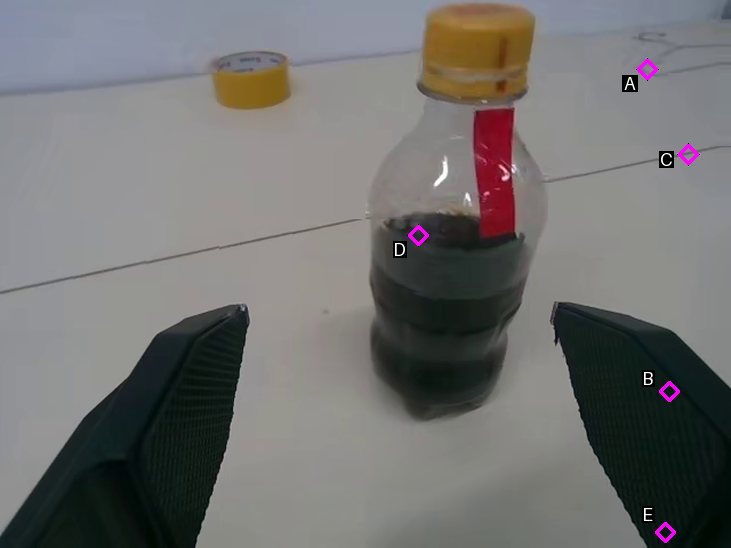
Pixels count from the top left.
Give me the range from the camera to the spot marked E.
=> About 0.066m
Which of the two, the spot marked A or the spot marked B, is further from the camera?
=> The spot marked A
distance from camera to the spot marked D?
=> About 0.152m
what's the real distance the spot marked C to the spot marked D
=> About 0.414m
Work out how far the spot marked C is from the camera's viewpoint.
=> About 0.424m
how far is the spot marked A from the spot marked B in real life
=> About 0.716m
